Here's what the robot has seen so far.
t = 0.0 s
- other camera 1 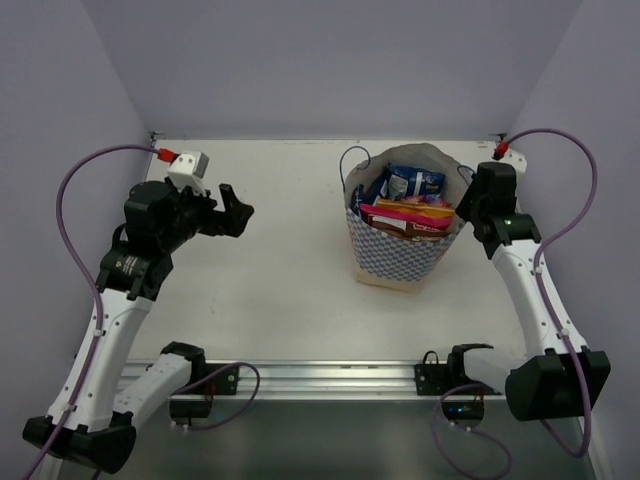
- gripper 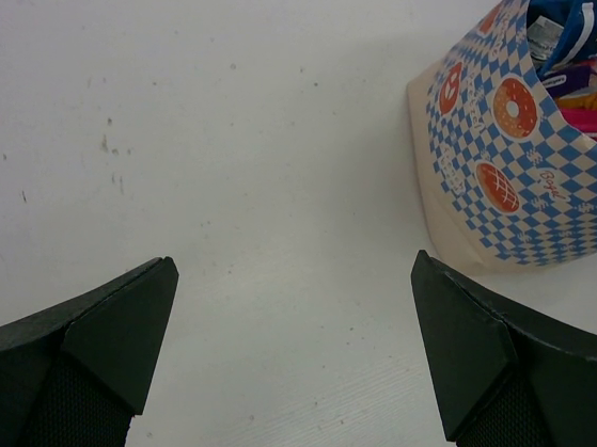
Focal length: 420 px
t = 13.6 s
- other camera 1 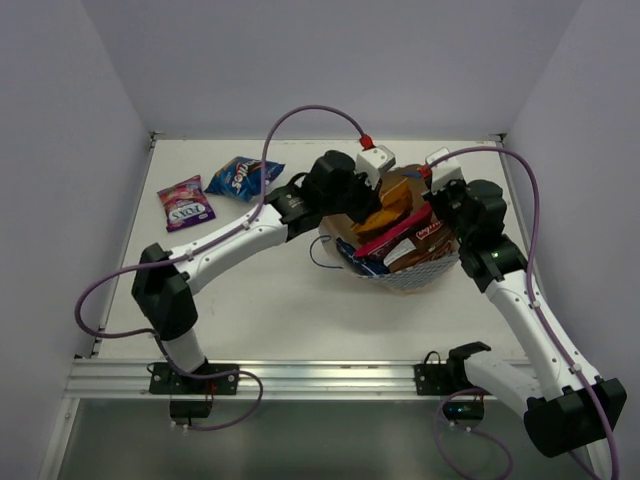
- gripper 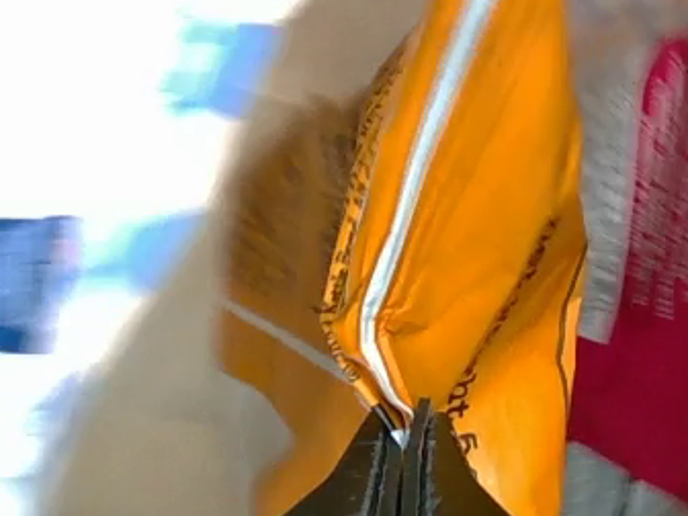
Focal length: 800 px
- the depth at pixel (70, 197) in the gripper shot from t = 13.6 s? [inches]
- It's 15.9 inches away.
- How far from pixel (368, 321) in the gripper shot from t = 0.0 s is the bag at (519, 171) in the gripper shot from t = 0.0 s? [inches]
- Looks like 8.7 inches.
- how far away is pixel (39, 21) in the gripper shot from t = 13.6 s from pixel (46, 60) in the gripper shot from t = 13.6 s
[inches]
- 0.9 inches
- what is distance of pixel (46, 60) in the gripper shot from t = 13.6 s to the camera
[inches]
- 17.2 inches, roughly.
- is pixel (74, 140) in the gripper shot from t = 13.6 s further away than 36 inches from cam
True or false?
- false
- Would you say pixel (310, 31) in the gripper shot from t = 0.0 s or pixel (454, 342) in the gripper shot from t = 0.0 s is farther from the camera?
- Pixel (310, 31) in the gripper shot from t = 0.0 s lies farther out.
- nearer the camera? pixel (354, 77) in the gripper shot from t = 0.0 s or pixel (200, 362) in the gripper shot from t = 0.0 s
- It's pixel (200, 362) in the gripper shot from t = 0.0 s.
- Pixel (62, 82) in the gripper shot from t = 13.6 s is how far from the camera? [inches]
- The camera is 16.9 inches from pixel (62, 82) in the gripper shot from t = 13.6 s.
